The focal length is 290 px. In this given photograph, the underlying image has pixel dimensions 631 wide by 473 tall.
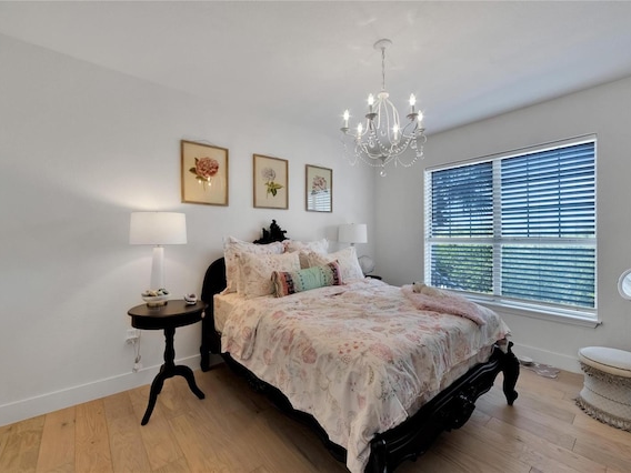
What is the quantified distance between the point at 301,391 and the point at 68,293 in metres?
2.01

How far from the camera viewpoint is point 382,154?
1.99 meters

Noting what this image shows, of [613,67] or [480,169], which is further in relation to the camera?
[480,169]

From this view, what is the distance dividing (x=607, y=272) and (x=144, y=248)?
414 cm

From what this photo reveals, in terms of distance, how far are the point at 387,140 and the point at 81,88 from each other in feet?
10.6

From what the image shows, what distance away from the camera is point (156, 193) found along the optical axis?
268 centimetres

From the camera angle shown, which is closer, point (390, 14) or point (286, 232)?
point (390, 14)

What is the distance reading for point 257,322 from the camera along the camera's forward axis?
2.04 m

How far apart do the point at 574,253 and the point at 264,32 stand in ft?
11.0

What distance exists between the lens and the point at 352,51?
2095 mm

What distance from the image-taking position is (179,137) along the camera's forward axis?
2798mm

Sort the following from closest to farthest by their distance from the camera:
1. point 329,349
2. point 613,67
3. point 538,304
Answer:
point 329,349
point 613,67
point 538,304

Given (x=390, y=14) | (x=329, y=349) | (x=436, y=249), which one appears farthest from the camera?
(x=436, y=249)

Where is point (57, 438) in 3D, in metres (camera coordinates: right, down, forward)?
(-1.65, 1.30, 1.93)

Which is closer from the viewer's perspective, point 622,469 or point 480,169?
point 622,469

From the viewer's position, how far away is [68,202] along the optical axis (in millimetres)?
2306

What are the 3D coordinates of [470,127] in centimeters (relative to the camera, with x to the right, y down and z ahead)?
(188, -132, 339)

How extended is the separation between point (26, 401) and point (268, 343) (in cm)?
183

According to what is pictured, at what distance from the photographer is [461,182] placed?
141 inches

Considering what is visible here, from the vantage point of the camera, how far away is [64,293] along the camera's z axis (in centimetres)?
229

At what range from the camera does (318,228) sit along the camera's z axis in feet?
12.6

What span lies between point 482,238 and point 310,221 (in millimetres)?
2119

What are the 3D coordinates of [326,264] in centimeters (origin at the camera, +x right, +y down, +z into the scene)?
(12, 28, 289)
